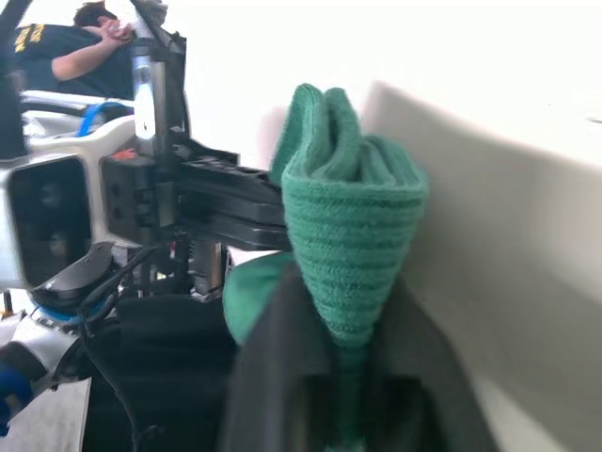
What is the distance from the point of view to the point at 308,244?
0.208ft

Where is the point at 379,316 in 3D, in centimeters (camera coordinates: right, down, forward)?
(1.4, 1.6, 6.3)

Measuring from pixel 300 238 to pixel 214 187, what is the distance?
3.71 inches

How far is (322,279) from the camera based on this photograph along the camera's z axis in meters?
0.063

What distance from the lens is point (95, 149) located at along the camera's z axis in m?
0.150

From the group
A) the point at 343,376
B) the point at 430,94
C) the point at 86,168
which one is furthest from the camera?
the point at 86,168

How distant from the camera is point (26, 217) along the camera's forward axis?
121 mm

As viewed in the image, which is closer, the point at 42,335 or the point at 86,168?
the point at 86,168

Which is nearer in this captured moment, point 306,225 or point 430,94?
point 306,225

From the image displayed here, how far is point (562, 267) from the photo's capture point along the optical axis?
0.068 metres

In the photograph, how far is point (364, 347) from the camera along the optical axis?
0.206ft

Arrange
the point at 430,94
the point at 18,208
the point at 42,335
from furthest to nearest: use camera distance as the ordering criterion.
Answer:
1. the point at 42,335
2. the point at 18,208
3. the point at 430,94

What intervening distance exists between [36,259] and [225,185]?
7.1 centimetres

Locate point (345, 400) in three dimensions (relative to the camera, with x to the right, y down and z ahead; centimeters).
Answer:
(0.8, 2.9, 6.1)

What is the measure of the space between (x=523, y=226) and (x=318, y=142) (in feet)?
0.146

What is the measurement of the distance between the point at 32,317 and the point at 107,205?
21.7 cm

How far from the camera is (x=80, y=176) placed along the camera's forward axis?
14.0cm

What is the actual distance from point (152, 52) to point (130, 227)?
7.1 centimetres

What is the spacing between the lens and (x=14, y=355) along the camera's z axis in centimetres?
28.7

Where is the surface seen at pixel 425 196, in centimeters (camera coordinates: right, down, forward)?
(2.2, -0.5, 6.3)

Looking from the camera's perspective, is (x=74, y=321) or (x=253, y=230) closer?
(x=253, y=230)

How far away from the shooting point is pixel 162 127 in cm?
14.6
